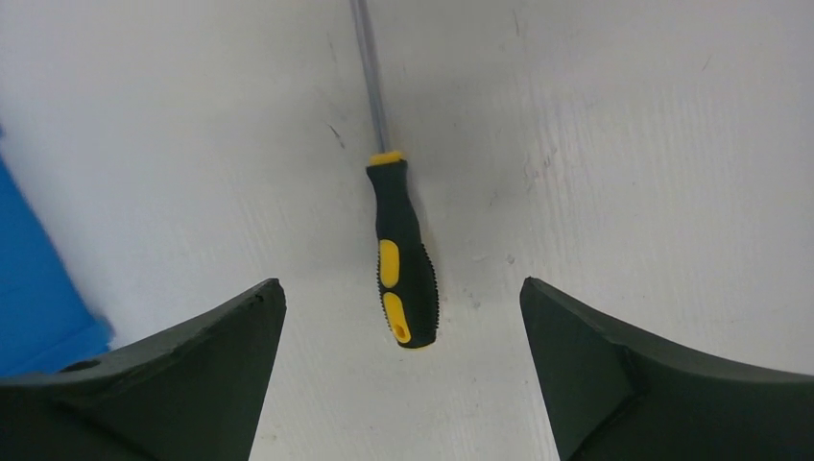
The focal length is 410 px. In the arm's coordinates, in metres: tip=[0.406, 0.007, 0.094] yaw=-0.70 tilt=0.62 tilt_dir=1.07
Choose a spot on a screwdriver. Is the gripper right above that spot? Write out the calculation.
Screwdriver: pixel (408, 288)
Going straight down, the gripper lands at: (423, 234)
Gap right in the picture ≈ -0.006 m
Gap up in the picture ≈ -0.024 m
Picture right, in the arm's axes = (cos(yaw), sin(yaw)) = (cos(-0.70), sin(-0.70)) = (0.765, -0.644)
Picture up, in the arm's axes = (-sin(yaw), cos(yaw)) = (0.644, 0.765)
Move = gap right · picture right + gap up · picture up = -0.006 · (0.765, -0.644) + (-0.024) · (0.644, 0.765) = (-0.020, -0.014) m
Target = tip + move = (0.406, 0.007) + (-0.020, -0.014) = (0.386, -0.007) m
Length of the move = √((-0.020)² + (-0.014)²) = 0.024 m
Lined up (within 0.02 m)? 0.024 ≥ 0.02, so no
